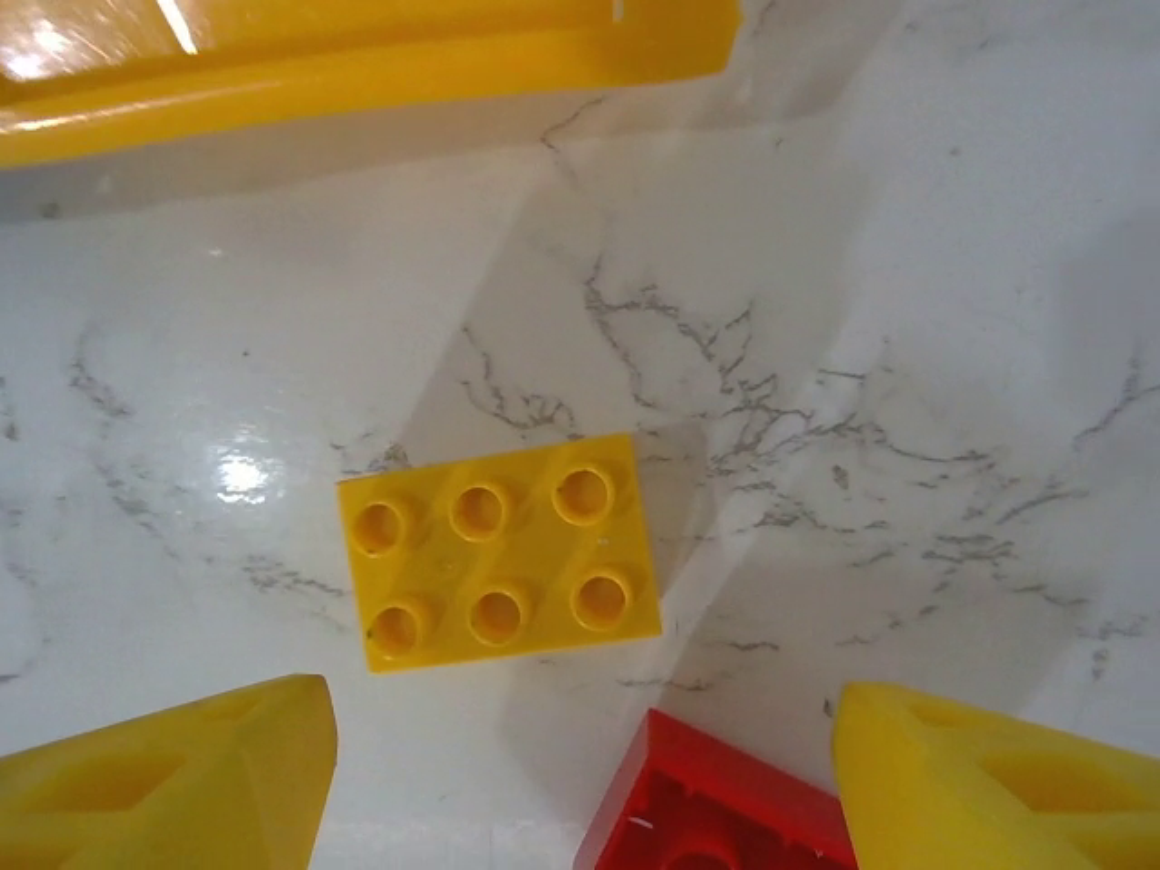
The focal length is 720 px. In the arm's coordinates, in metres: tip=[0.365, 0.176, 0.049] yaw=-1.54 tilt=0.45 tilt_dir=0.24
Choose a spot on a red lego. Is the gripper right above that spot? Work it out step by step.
Red lego: at (691, 805)
Spot straight below the gripper: (606, 640)
Error right in the image ≈ 0.014 m
Error up in the image ≈ -0.018 m
Image right, in the arm's axes = (cos(yaw), sin(yaw)) = (cos(-1.54), sin(-1.54)) = (0.031, -1.000)
Image up, in the arm's axes = (-sin(yaw), cos(yaw)) = (1.000, 0.031)
Move = error right × image right + error up × image up = 0.014 × (0.031, -1.000) + (-0.018) × (1.000, 0.031) = (-0.018, -0.015) m
Goal = tip + move = (0.365, 0.176) + (-0.018, -0.015) = (0.347, 0.161) m
Length of the move = √((-0.018)² + (-0.015)²) = 0.023 m
Lined up (within 0.02 m)? 0.023 ≥ 0.02, so no
